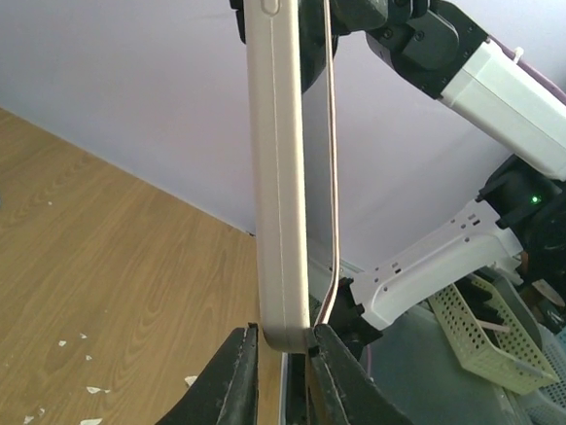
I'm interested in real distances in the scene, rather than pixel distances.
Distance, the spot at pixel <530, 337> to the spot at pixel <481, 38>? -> Roughly 0.839 meters.
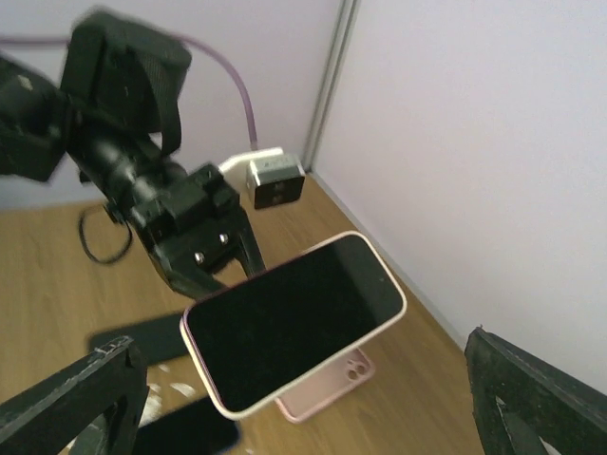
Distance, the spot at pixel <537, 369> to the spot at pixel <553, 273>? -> Roughly 0.522 meters.
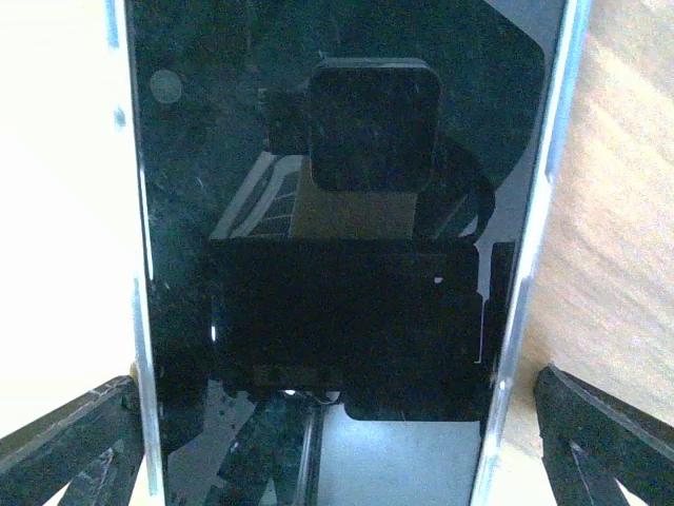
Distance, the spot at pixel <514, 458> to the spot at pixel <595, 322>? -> Roughly 0.038 meters.
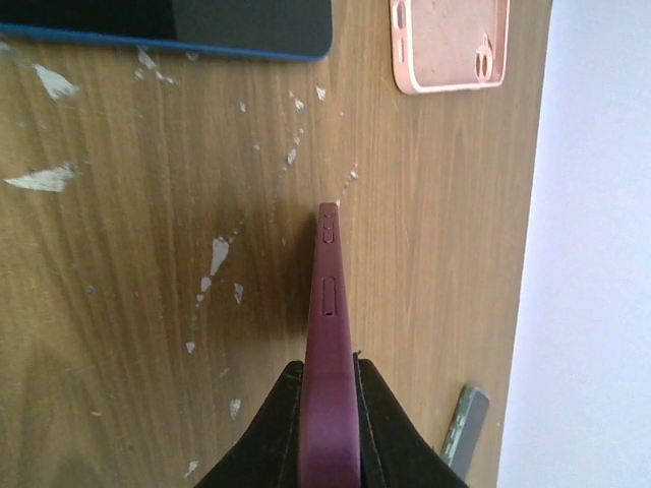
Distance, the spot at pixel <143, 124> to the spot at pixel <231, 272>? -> Roughly 0.060 meters.
